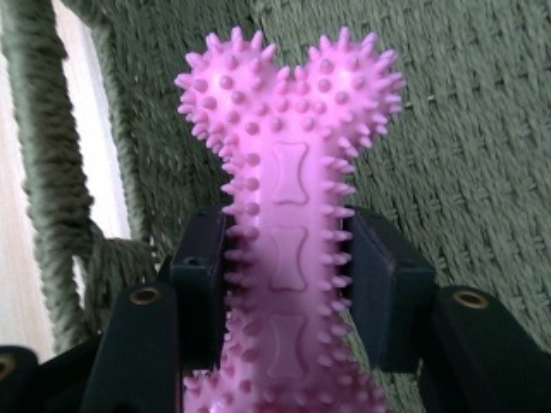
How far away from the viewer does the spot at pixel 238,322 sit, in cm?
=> The spot at pixel 238,322 sits about 7.7 centimetres away.
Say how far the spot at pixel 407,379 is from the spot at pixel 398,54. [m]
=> Roughly 0.156 metres.
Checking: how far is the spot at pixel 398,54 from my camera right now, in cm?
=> Its depth is about 18.9 centimetres.
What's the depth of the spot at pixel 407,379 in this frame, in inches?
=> 7.0 inches from the camera.
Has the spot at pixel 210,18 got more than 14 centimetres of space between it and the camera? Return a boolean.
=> true
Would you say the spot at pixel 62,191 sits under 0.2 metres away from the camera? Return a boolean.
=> true
